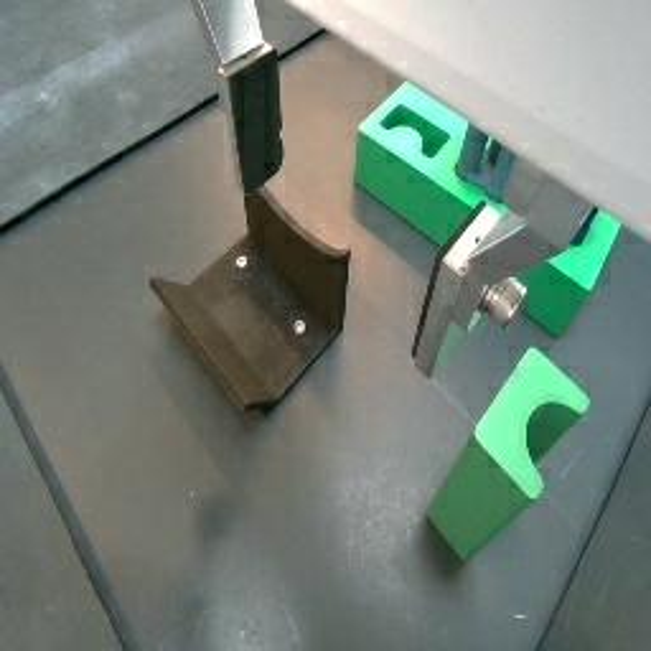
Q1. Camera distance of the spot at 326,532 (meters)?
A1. 0.271 m

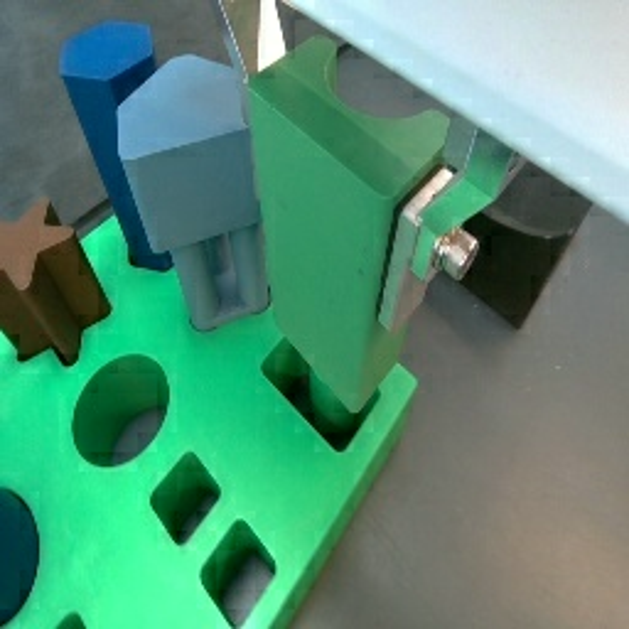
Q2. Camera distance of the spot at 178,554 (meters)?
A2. 0.178 m

